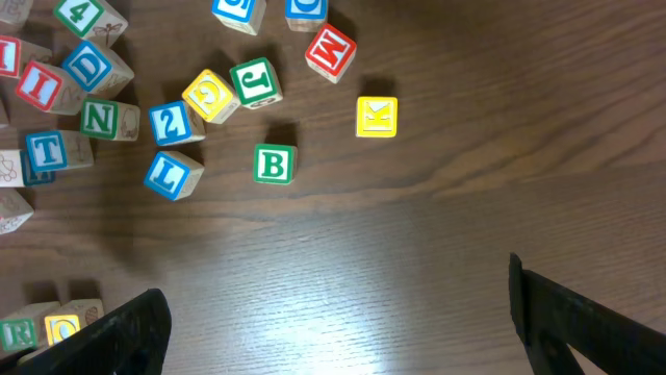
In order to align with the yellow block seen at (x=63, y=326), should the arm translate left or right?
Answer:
left
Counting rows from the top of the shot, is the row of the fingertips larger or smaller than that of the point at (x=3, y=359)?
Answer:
Smaller.
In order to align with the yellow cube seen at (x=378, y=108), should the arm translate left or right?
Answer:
right
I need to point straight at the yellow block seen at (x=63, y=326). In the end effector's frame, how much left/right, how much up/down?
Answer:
22.9 centimeters to the left, 15.8 centimeters down.
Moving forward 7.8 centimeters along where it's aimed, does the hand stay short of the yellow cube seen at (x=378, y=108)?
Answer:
Yes.
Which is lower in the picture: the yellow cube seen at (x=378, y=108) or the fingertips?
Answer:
The fingertips.
